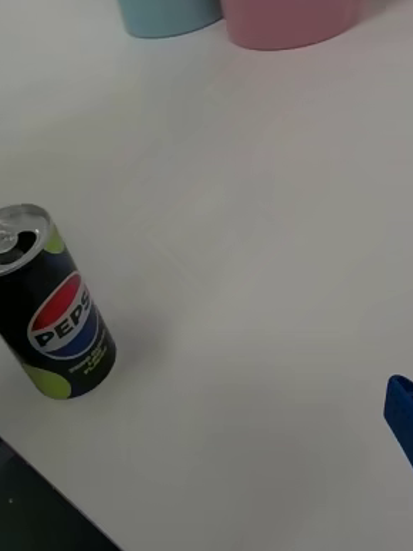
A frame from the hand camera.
> Estimate the depth separation of the surface at column 53, row 543 relative to the surface at column 26, row 34.
a) 11 cm
b) 18 cm
b
> i need the depth for the surface at column 336, row 470
a) 39 cm
b) 26 cm
c) 58 cm
b
> Tell me how far into the scene the can @ column 36, row 299 sits, measured from the camera.
a) 48 cm
b) 26 cm
b
> At what distance from the camera does the surface at column 91, row 204 appear?
a) 64 cm
b) 21 cm
c) 45 cm
d) 31 cm
c
> What depth would a depth sensor at the camera report for the surface at column 409, row 235?
a) 62 cm
b) 35 cm
c) 20 cm
d) 110 cm
b
> Can you measure the can @ column 36, row 299 to the surface at column 91, row 204?
a) 20 cm
b) 34 cm
a
> What's the camera depth reading for the surface at column 328, row 540?
a) 24 cm
b) 38 cm
a
> How far back from the lens is the surface at column 195, row 244?
a) 12 cm
b) 39 cm
c) 26 cm
d) 18 cm
b
